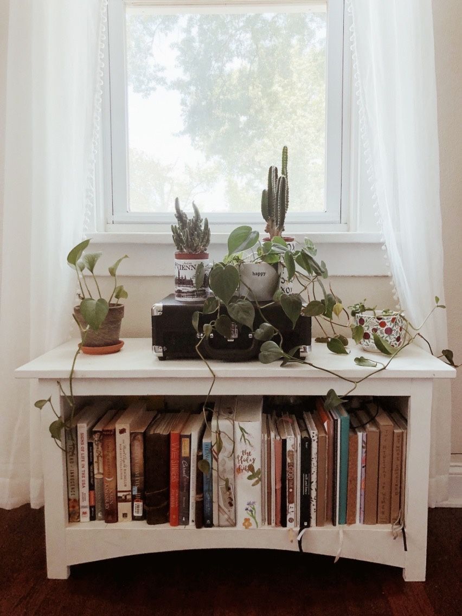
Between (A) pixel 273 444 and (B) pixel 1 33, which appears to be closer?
(A) pixel 273 444

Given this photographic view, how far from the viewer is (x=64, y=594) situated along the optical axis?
1.08 metres

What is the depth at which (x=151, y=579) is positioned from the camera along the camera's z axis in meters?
1.13

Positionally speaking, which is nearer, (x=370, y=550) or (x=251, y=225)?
(x=370, y=550)

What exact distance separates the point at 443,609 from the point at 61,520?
2.91 feet

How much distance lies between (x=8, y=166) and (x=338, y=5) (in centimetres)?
109

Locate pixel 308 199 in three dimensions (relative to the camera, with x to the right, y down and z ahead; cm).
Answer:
(26, -36, 153)

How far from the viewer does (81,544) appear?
3.67 ft

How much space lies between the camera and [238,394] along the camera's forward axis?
1.11m

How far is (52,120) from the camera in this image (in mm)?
1263

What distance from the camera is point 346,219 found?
1.50 metres

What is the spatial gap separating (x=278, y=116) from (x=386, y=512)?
3.88ft

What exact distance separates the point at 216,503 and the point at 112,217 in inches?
37.1

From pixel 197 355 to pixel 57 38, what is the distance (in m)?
0.92

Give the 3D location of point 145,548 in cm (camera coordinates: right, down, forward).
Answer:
(-21, 57, 112)

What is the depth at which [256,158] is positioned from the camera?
1507 millimetres

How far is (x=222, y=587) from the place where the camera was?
1.10 metres

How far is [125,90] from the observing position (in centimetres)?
148

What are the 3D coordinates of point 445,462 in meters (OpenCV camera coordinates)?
(0.61, 0.44, 1.32)

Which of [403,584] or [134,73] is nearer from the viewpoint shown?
[403,584]

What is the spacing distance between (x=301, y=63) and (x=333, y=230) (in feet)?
1.75
